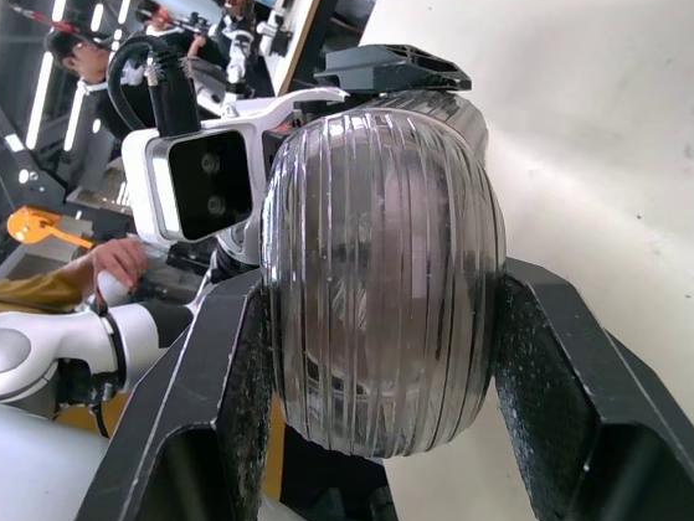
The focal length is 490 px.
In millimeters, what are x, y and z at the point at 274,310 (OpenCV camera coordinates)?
(-13, 9, 84)

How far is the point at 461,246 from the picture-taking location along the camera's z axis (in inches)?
3.25

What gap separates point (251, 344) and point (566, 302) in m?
0.048

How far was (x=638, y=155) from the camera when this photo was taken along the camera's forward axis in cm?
21.6

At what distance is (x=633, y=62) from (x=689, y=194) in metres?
0.081

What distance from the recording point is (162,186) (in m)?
0.193

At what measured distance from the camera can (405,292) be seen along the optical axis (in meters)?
0.080

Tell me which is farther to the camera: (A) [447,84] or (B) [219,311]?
(A) [447,84]

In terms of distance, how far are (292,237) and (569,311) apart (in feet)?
0.146

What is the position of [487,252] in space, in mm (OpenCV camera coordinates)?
(24, -1, 85)

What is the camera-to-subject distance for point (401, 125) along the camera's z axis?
8.9cm

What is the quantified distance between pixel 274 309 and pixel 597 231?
19.1 centimetres

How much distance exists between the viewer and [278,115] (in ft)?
0.715

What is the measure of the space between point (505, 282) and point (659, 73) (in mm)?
193

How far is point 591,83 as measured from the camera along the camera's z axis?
254mm

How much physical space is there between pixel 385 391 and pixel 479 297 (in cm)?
2.3

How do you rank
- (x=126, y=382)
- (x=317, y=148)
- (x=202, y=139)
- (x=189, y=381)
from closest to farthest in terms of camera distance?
1. (x=189, y=381)
2. (x=317, y=148)
3. (x=202, y=139)
4. (x=126, y=382)

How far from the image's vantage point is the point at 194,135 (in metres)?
0.195

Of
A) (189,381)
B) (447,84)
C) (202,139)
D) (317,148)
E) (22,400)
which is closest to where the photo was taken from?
(189,381)

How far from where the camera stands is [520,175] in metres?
0.287

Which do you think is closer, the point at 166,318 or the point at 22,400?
the point at 22,400

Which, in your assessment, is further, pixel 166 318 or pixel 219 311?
pixel 166 318

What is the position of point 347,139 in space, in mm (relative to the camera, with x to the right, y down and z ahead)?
(0, -22, 86)
